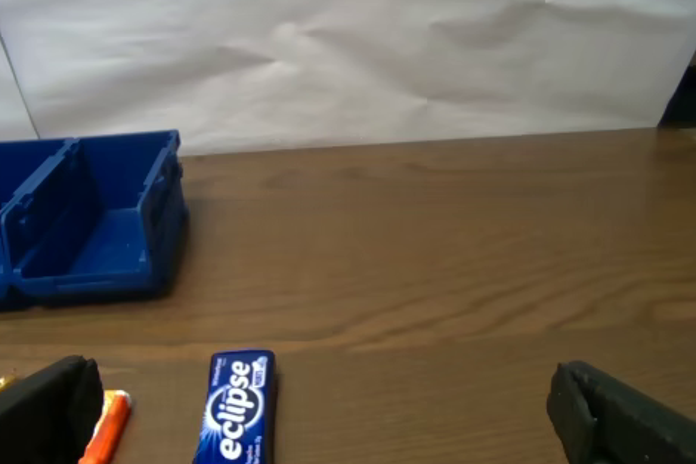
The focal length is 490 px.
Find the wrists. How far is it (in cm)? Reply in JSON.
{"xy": [34, 418], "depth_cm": 7.6}
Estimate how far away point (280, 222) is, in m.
0.470
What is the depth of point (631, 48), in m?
0.581
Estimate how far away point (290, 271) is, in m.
0.404
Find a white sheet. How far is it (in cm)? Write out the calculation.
Location: (305, 46)
Edges: (8, 48), (695, 48)
Span in the image = 695 - 8 = 687 px
Real span ≈ 79.6 cm
Depth = focal length · real span / span in the image = 490 · 79.6 / 687 = 56.8 cm
